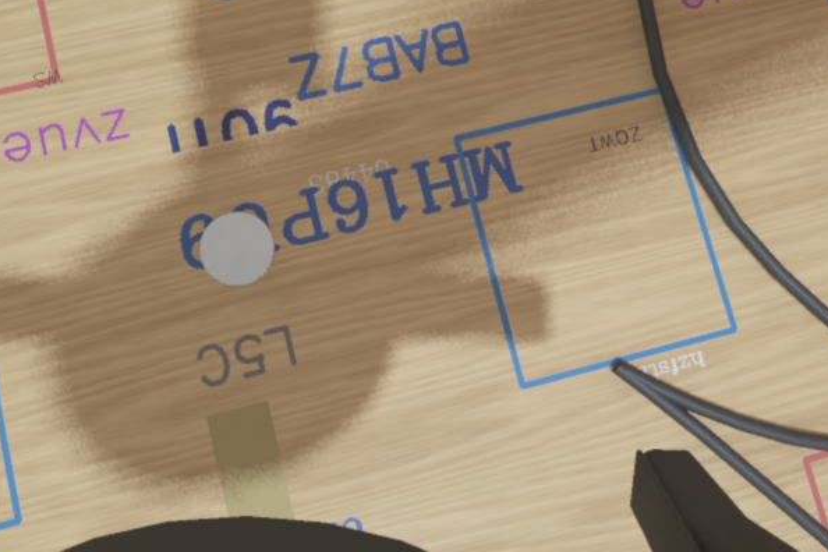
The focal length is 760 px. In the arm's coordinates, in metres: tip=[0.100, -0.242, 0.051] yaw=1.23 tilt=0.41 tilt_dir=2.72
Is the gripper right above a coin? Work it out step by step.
Coin: pixel (237, 248)
Where the gripper would land: (331, 410)
Gap right in the image ≈ -0.027 m
Gap up in the image ≈ 0.044 m
Image right, in the arm's axes = (cos(yaw), sin(yaw)) = (cos(1.23), sin(1.23)) = (0.334, 0.942)
Image up, in the arm's axes = (-sin(yaw), cos(yaw)) = (-0.942, 0.334)
Move = gap right × image right + gap up × image up = -0.027 × (0.334, 0.942) + 0.044 × (-0.942, 0.334) = (-0.050, -0.011) m
Goal = tip + move = (0.100, -0.242) + (-0.050, -0.011) = (0.050, -0.253) m
Length of the move = √((-0.050)² + (-0.011)²) = 0.051 m
Lined up (within 0.02 m)? 0.051 ≥ 0.02, so no
